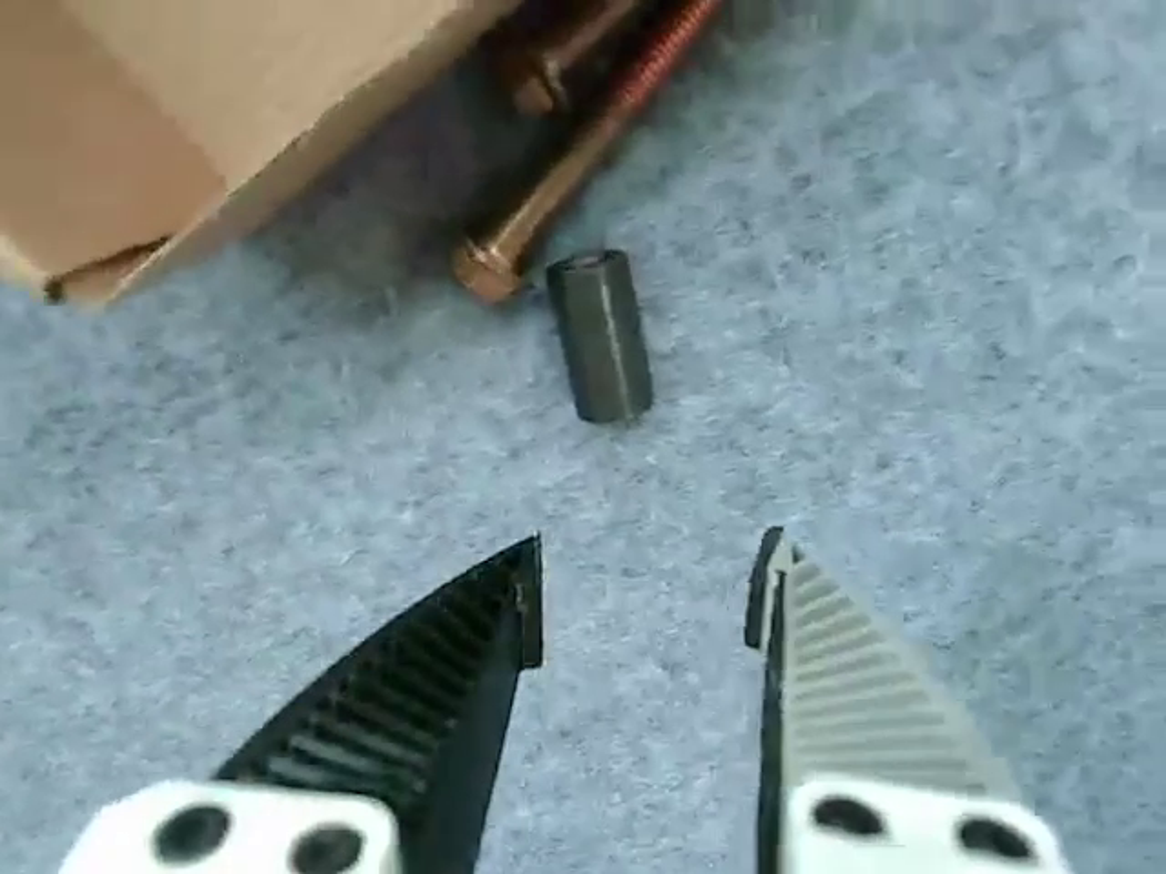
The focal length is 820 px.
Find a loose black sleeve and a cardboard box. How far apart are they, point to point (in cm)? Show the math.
Loose black sleeve: at (602, 335), depth ≈ 16.4 cm
Cardboard box: at (166, 110), depth ≈ 15.8 cm
Offset in the image plane ≈ 9.4 cm
Depth offset = 16.4 - 15.8 = 0.6 cm
Straight-line distance = √(offset in the image plane² + depth offset²) = √(9.4² + 0.6²) = 9.4 cm
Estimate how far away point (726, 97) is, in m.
0.16
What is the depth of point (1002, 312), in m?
0.17
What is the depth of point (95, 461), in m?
0.20
